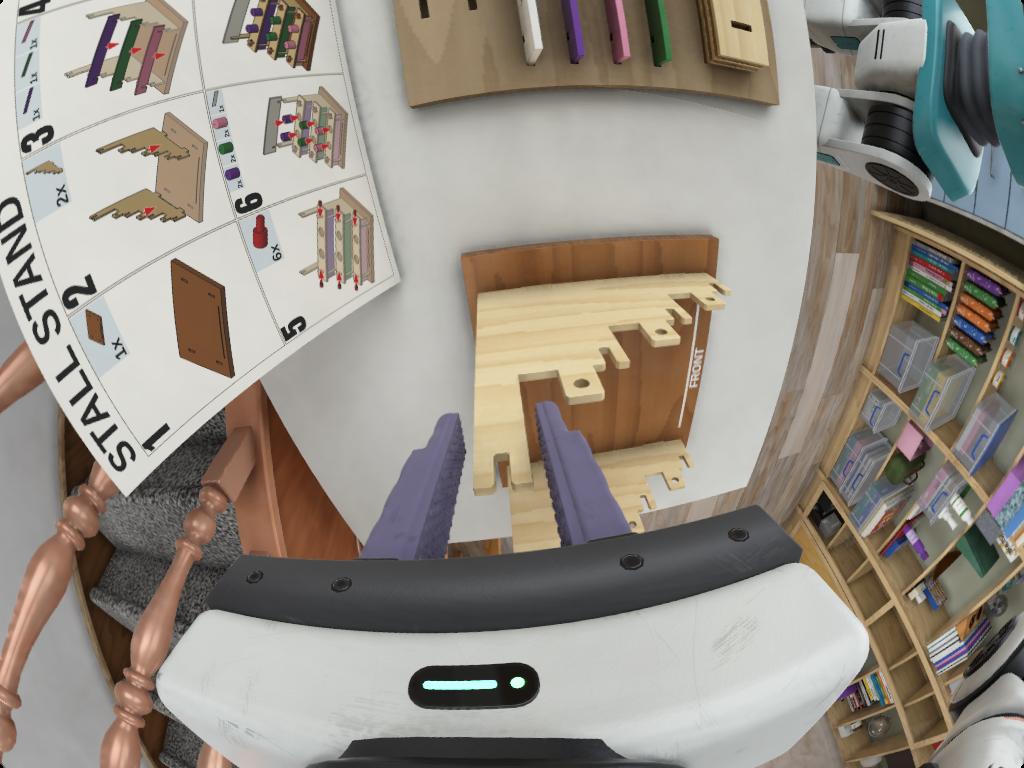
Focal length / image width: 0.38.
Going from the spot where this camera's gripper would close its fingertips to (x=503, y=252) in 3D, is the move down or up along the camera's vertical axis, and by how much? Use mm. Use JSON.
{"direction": "up", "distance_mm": 143}

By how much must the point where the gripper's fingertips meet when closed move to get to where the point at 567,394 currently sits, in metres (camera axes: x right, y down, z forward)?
(0.037, -0.018, 0.001)

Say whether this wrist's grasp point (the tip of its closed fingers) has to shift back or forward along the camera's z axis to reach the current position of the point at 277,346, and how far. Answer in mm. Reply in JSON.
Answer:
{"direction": "forward", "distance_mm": 39}

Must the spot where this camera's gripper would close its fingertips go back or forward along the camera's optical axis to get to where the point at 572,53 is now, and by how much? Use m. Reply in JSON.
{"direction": "forward", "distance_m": 0.021}

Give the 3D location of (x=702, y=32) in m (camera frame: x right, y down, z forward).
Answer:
(0.172, -0.317, 0.211)

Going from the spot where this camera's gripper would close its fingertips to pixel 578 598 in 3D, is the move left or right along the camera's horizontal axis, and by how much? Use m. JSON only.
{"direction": "right", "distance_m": 0.018}

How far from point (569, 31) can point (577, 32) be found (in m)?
0.017

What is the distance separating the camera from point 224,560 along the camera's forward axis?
61.7 cm

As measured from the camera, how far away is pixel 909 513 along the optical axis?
111.0 centimetres

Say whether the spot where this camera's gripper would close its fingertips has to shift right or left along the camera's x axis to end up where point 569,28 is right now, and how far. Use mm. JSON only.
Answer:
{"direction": "right", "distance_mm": 53}

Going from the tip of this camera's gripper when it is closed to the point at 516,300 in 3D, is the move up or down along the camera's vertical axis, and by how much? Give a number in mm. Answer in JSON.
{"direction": "up", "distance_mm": 96}

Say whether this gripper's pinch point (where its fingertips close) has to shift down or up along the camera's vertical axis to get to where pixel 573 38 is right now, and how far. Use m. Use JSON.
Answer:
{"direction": "up", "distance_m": 0.295}

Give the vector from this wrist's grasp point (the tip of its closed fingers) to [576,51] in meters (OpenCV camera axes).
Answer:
(0.057, -0.283, 0.010)

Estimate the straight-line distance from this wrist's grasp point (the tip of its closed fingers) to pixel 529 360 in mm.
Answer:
55

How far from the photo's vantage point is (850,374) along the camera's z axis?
1.511 m

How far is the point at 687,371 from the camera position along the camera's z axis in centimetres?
42.0

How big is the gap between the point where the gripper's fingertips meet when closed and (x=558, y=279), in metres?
0.196

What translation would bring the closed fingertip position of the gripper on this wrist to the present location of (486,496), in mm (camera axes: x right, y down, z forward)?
(-30, 140, 335)

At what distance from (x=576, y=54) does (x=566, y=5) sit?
0.165ft
